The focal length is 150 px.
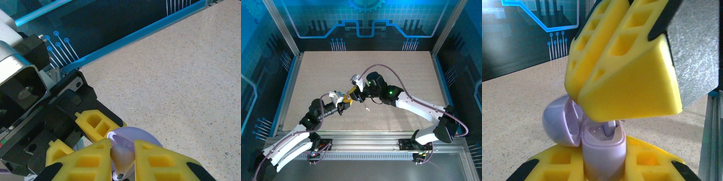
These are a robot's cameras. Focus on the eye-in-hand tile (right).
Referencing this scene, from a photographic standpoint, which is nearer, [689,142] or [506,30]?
[689,142]

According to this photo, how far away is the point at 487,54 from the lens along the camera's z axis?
0.518 meters

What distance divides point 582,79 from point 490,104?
495mm

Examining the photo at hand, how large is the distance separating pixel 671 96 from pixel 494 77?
68.1cm

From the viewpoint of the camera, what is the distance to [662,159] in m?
0.061

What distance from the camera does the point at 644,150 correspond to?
6.7cm

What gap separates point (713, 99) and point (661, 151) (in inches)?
26.64

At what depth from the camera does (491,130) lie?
35.7 centimetres

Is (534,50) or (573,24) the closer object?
(534,50)

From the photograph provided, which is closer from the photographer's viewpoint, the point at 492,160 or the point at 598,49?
the point at 598,49

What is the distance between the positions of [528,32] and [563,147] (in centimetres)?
67.3

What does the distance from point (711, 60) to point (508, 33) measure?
66.8cm

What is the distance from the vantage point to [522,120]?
1.294 feet

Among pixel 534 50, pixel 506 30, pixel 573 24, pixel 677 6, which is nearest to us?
pixel 677 6

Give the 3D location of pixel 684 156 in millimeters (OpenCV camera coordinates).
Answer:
(192, 156, 341)

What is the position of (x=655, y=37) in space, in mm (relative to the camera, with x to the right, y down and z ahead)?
(16, -15, 43)

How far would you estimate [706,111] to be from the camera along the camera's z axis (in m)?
0.515

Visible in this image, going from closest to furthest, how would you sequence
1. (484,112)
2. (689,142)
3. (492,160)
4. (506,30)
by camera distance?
(492,160)
(689,142)
(484,112)
(506,30)

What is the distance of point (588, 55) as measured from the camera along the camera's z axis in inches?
2.77

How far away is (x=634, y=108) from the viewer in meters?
0.057

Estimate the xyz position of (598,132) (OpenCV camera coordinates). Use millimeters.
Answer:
(-2, 19, 66)

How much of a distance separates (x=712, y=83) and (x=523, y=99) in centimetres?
50.8

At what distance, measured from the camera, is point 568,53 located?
2.759 ft
